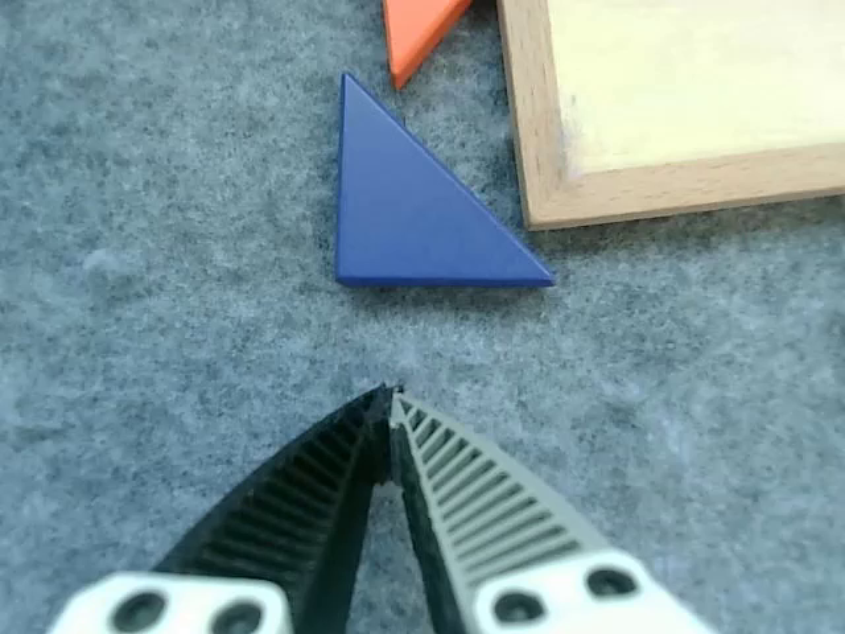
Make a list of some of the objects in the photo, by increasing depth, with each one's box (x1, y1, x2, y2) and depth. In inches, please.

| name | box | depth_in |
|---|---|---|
| blue triangle block | [335, 74, 553, 287] | 5.0 |
| orange triangle block | [383, 0, 471, 88] | 5.2 |
| wooden tray | [499, 0, 845, 230] | 5.3 |

